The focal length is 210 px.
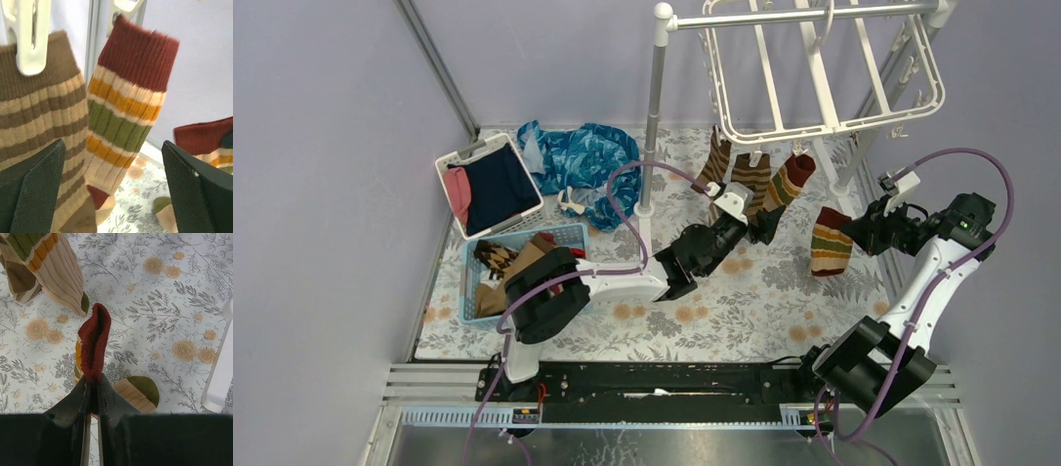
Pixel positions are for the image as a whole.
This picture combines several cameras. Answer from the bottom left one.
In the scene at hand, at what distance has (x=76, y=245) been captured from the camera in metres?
0.448

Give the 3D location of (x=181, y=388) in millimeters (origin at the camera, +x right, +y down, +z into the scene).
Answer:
(110, 66, 371)

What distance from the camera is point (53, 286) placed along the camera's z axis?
232 millimetres

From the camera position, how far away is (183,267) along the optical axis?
430 mm

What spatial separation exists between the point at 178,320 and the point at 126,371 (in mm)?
136

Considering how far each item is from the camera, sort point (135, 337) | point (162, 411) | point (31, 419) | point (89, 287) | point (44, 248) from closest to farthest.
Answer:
point (31, 419) → point (44, 248) → point (162, 411) → point (135, 337) → point (89, 287)

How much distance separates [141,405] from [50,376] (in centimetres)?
17.1

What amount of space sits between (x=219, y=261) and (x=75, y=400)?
0.450 meters

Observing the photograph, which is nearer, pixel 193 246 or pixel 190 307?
pixel 190 307

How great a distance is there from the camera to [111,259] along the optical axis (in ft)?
1.434

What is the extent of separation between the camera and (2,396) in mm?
369

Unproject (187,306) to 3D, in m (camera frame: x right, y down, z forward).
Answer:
(0.131, -0.081, 0.409)

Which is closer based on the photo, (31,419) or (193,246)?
(31,419)

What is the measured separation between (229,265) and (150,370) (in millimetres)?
261

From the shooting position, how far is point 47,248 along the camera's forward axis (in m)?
0.200

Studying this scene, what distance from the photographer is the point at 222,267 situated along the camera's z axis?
429mm

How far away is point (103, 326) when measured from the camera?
143mm

